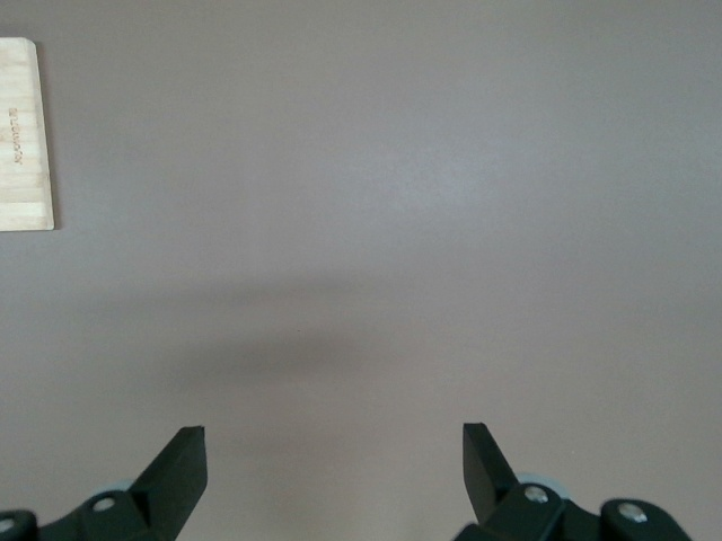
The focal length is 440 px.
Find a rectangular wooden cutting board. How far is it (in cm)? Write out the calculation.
Pixel: (26, 205)
Edges: (27, 40), (27, 229)
Size in pixels = 229 - 40 = 189 px
Actual size ≈ 23.7 cm
Depth = focal length × actual size / size in pixels = 440 × 23.7 / 189 = 55.2 cm
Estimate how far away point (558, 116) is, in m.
0.563
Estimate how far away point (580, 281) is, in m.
0.586
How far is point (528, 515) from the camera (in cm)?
9.8
